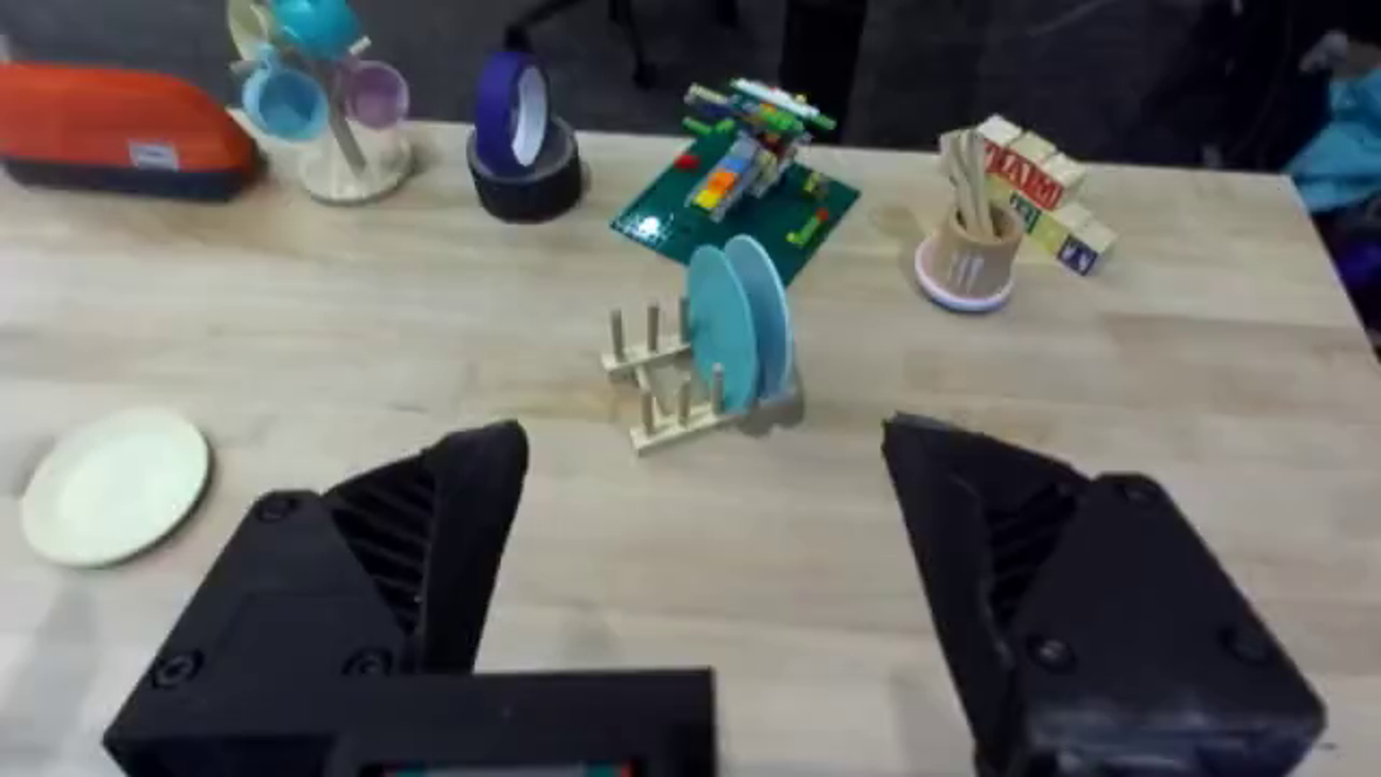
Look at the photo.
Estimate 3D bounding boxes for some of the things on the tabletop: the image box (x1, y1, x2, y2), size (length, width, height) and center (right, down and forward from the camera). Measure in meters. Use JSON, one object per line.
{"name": "black tape roll", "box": [466, 117, 583, 222], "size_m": [0.093, 0.063, 0.048], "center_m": [-0.135, -0.178, 0.673]}

